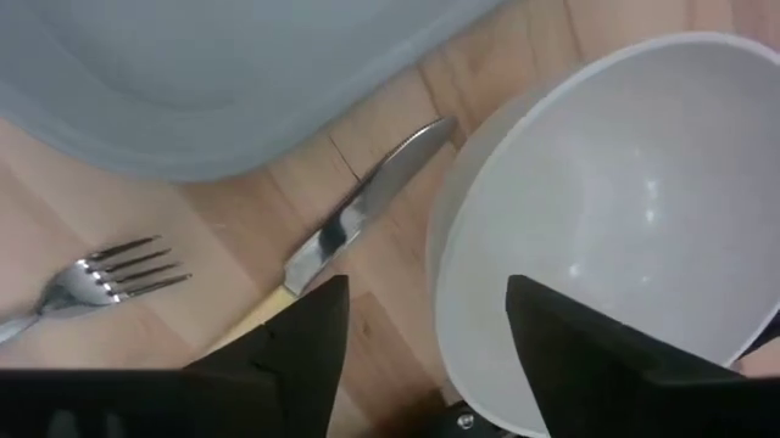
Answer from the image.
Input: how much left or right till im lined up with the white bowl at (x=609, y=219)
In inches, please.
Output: 4 in to the right to line up with the white bowl at (x=609, y=219).
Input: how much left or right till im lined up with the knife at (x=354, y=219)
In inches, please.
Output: 1 in to the left to line up with the knife at (x=354, y=219).
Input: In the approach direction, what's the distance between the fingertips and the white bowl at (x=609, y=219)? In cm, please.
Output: About 9 cm, forward only.
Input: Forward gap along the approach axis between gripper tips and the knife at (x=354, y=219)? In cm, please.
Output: 7 cm or so.
